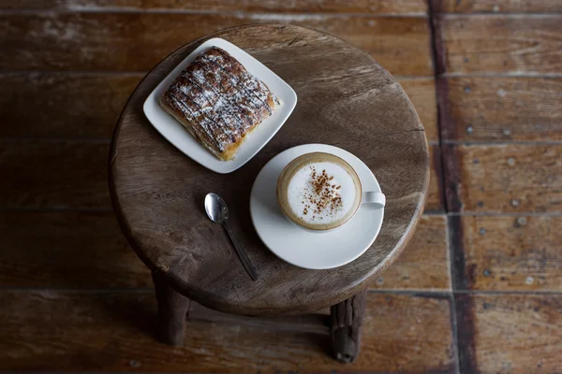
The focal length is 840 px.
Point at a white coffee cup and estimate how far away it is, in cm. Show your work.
Location: (322, 192)
Edge pixels: (277, 186), (385, 200)
Span in pixels = sqrt((385 - 277)^2 + (200 - 186)^2) = 109 px
Real span: about 11.5 cm
Distance from the camera = focal length * real span / span in pixels = 840 * 11.5 / 109 = 88.6 cm
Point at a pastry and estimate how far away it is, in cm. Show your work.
Location: (218, 102)
Edge pixels: (178, 76), (256, 126)
Span in pixels = sqrt((256 - 178)^2 + (126 - 76)^2) = 93 px
Real span: about 10.6 cm
Distance from the camera = focal length * real span / span in pixels = 840 * 10.6 / 93 = 95.7 cm
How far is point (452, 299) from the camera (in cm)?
125.7
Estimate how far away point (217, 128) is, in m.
0.952
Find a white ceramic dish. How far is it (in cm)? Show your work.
Location: (252, 138)
Edge pixels: (155, 127), (295, 95)
Span in pixels = sqrt((295 - 155)^2 + (127 - 95)^2) = 144 px
Real span: about 16.6 cm
Distance from the camera = focal length * real span / span in pixels = 840 * 16.6 / 144 = 96.8 cm
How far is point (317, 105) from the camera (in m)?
0.994
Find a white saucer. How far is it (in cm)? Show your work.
Location: (302, 238)
Edge pixels: (251, 194), (374, 240)
Span in pixels = sqrt((374 - 251)^2 + (240 - 194)^2) = 131 px
Real span: about 14.2 cm
Distance from the camera = focal length * real span / span in pixels = 840 * 14.2 / 131 = 91.1 cm
